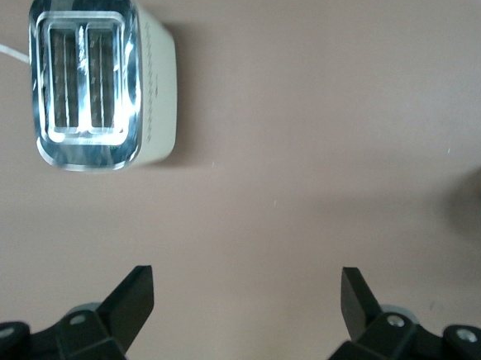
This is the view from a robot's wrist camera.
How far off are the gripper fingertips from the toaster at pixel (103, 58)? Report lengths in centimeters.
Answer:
The separation between the fingertips and the toaster at pixel (103, 58) measures 43.5 centimetres.
